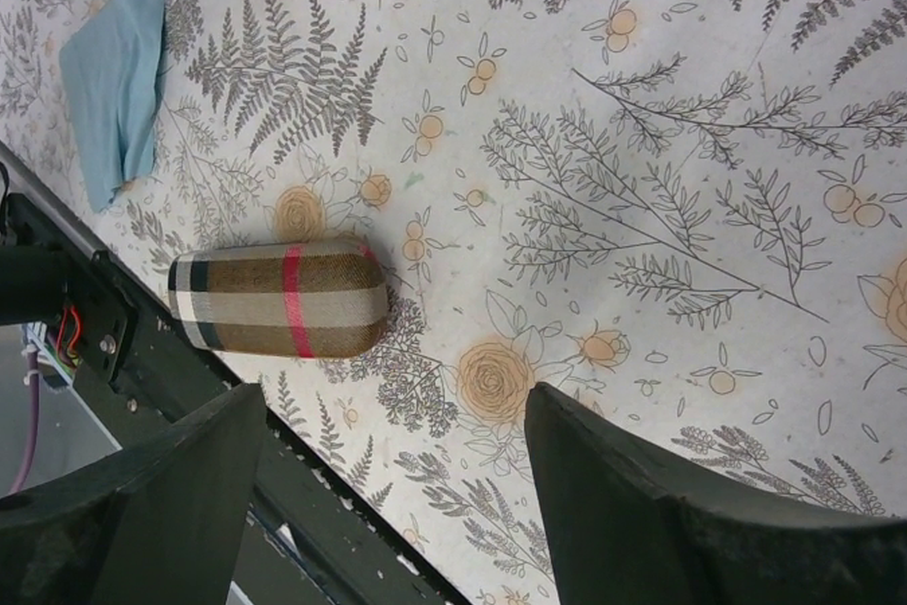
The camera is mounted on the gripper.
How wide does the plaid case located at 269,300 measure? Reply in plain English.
Something like 5.9 cm.
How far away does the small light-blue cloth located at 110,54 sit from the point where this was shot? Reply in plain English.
Around 41.7 cm.
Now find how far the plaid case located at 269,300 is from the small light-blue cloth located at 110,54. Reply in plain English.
Straight line: 25.5 cm.
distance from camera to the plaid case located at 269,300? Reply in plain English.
Around 30.4 cm.
